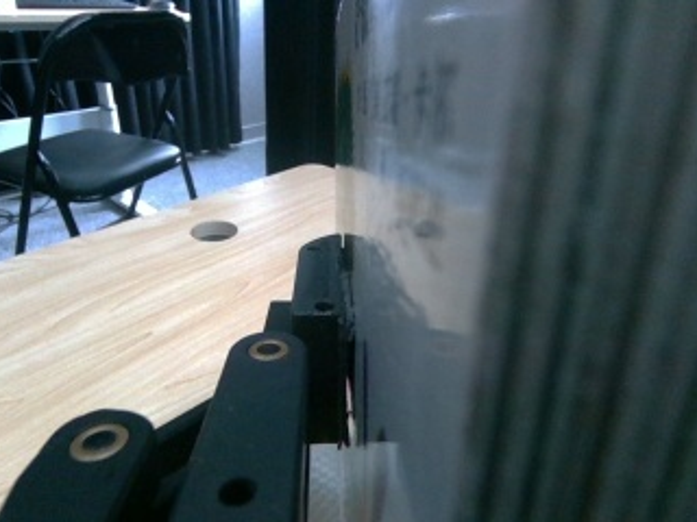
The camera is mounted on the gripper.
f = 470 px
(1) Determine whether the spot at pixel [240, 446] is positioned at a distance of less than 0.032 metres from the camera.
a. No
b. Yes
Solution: a
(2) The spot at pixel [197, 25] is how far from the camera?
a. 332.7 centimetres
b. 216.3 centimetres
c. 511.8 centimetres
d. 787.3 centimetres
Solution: b
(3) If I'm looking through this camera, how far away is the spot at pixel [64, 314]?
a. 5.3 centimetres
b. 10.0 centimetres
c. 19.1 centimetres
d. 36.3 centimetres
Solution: d
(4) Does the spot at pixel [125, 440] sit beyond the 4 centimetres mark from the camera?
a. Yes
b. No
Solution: a
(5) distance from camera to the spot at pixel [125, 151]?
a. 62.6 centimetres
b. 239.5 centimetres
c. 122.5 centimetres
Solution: c
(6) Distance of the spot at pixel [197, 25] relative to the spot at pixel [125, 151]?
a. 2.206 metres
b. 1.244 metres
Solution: b
